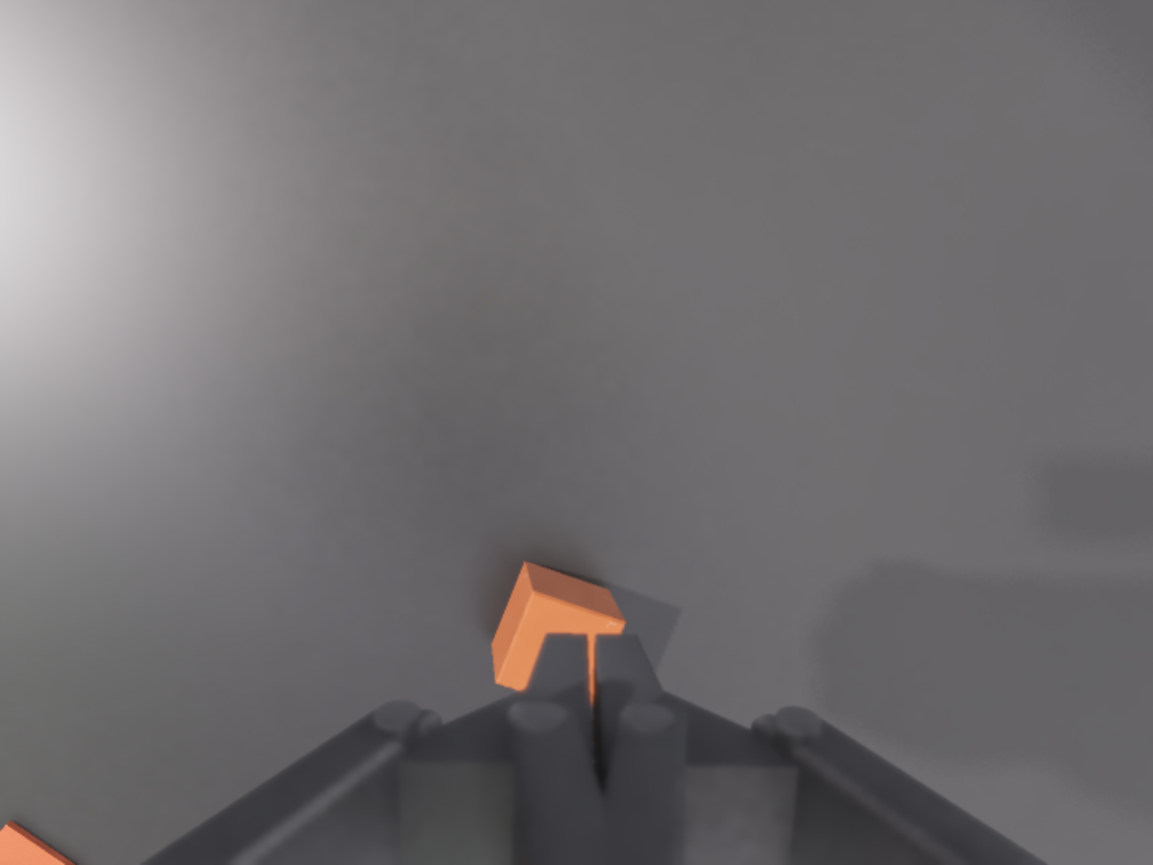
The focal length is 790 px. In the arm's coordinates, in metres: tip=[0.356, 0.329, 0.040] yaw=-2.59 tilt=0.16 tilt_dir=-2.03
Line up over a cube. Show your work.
Cube: at (548, 611)
Spot straight below the gripper: (520, 486)
Gap right in the picture ≈ 0.005 m
Gap up in the picture ≈ -0.028 m
Picture right, in the arm's axes = (cos(yaw), sin(yaw)) = (cos(-2.59), sin(-2.59)) = (-0.852, -0.524)
Picture up, in the arm's axes = (-sin(yaw), cos(yaw)) = (0.524, -0.852)
Move = gap right × picture right + gap up × picture up = 0.005 × (-0.852, -0.524) + (-0.028) × (0.524, -0.852) = (-0.019, 0.021) m
Goal = tip + move = (0.356, 0.329) + (-0.019, 0.021) = (0.337, 0.350) m
Distance to move = √((-0.019)² + 0.021²) = 0.028 m
Lined up before the move (within 0.02 m)? 0.028 ≥ 0.02, so no
